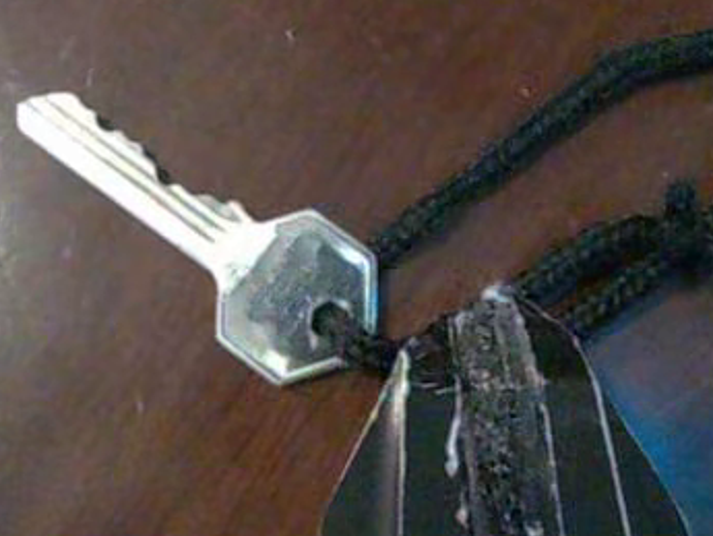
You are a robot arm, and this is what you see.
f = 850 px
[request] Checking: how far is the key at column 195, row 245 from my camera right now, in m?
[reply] 0.120 metres
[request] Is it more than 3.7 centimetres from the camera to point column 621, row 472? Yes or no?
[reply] yes
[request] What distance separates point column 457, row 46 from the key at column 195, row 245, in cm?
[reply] 4.9 centimetres
